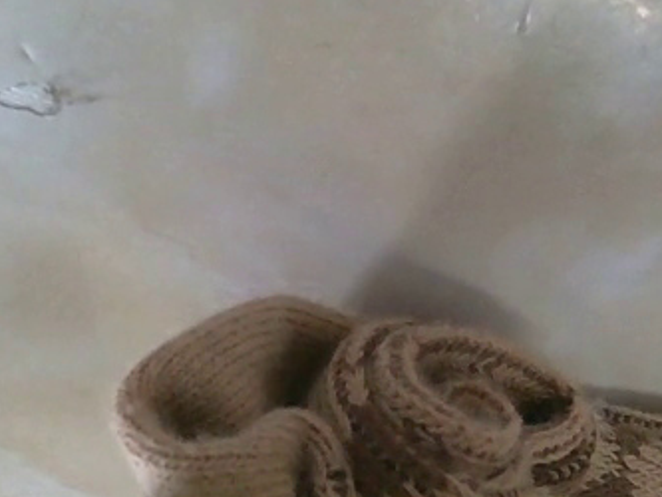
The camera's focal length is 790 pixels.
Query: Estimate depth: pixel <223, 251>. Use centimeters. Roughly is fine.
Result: 9 cm
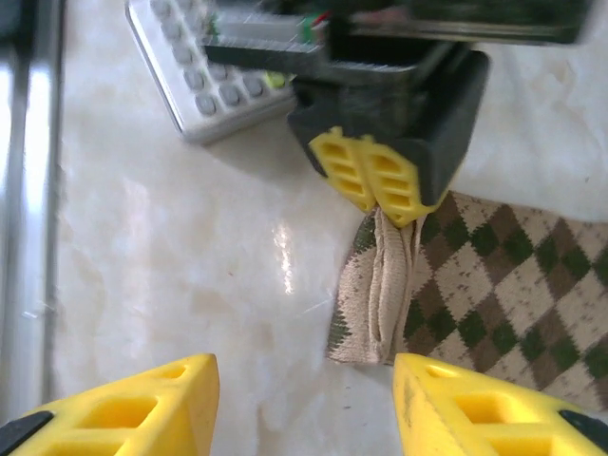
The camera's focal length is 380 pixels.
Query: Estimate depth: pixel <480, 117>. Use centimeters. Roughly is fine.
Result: 19 cm
